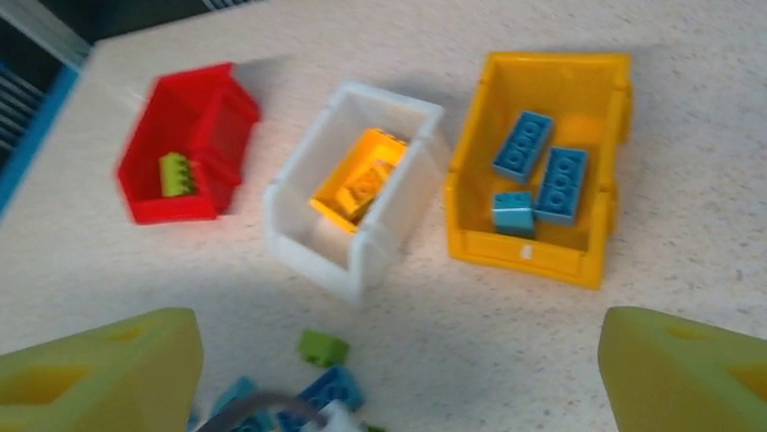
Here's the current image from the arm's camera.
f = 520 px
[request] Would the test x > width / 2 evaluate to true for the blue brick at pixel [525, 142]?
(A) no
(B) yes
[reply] B
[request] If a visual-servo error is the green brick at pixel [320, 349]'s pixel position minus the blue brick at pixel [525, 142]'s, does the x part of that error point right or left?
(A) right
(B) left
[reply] B
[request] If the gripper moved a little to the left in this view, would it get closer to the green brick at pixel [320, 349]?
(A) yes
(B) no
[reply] A
